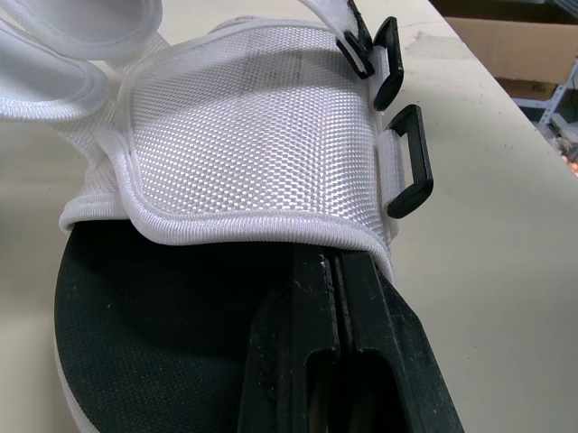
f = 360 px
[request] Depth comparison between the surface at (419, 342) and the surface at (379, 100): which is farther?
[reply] The surface at (379, 100).
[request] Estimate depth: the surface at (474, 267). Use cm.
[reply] 12.6 cm.
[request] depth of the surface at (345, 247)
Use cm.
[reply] 7.6 cm.
